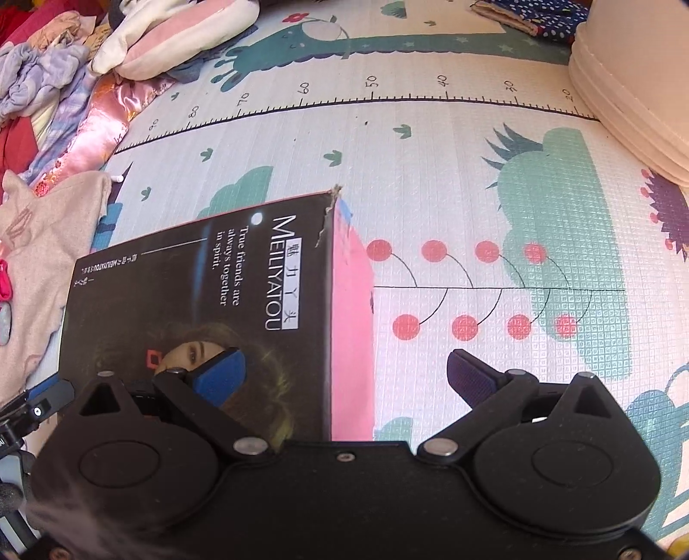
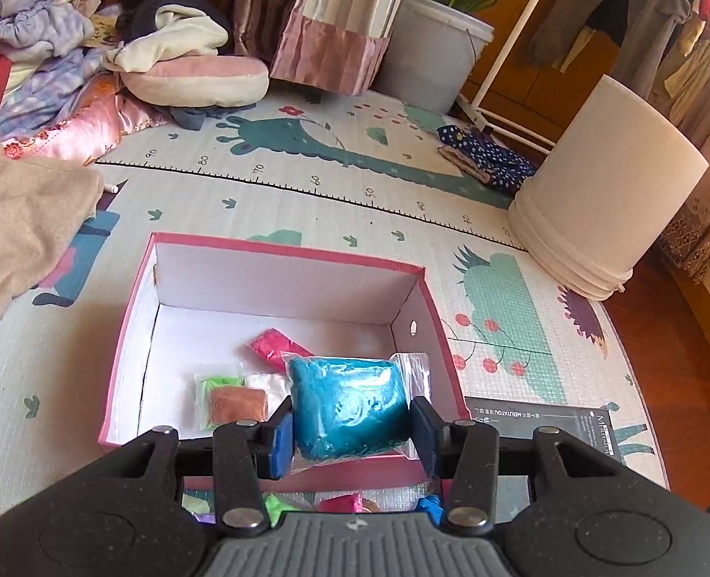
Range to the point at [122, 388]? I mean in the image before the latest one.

About 67 mm.

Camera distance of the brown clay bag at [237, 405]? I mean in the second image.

Depth: 315 mm.

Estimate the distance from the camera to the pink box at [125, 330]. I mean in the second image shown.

258 mm.

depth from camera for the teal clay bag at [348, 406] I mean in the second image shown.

126 mm.

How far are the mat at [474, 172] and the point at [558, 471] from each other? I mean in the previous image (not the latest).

Roughly 328 mm.

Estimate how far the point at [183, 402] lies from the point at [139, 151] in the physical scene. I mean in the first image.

Around 564 mm, point to point.

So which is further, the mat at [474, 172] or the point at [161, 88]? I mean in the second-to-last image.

My answer is the point at [161, 88].

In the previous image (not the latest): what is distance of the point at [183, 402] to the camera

It's about 67 mm away.

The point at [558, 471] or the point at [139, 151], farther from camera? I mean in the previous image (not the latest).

That's the point at [139, 151].

